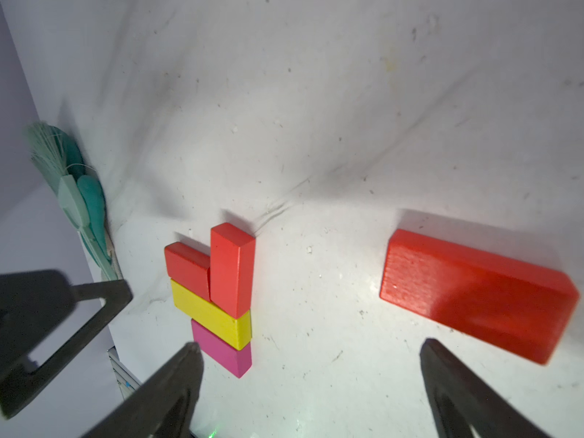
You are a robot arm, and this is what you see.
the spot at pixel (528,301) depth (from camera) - 0.077 m
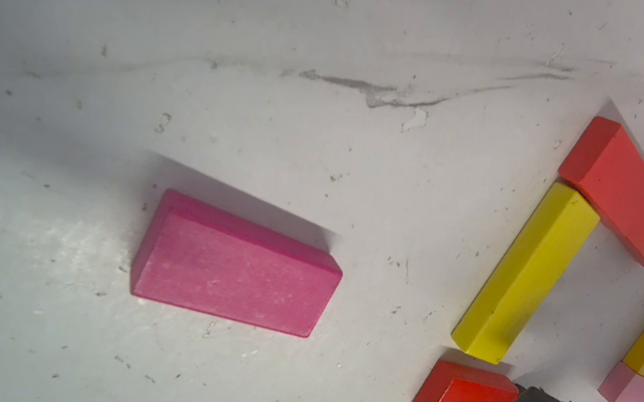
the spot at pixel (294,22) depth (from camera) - 0.142 m
